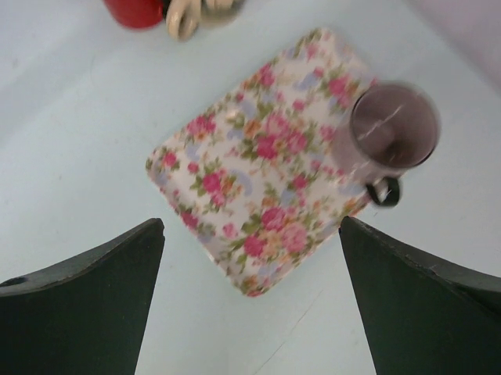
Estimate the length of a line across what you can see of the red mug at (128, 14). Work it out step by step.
Physical size ≈ 6.2 cm
Opposite edges: (111, 14), (161, 14)
Apparent size = 161 - 111 = 50 px
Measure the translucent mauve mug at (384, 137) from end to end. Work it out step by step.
Physical size ≈ 11.5 cm
Opposite edges: (356, 180), (418, 89)
Apparent size = √((418 - 356)² + (180 - 89)²) = 110 px
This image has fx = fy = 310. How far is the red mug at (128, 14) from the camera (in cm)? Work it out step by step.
Depth = focal length · physical size / apparent size = 310 · 6.2 / 50 = 38.4 cm
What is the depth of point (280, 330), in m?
0.35
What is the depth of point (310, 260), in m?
0.36
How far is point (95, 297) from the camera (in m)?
0.09
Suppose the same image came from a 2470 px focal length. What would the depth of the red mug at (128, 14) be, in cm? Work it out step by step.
Depth = focal length · physical size / apparent size = 2470 · 6.2 / 50 = 306.3 cm
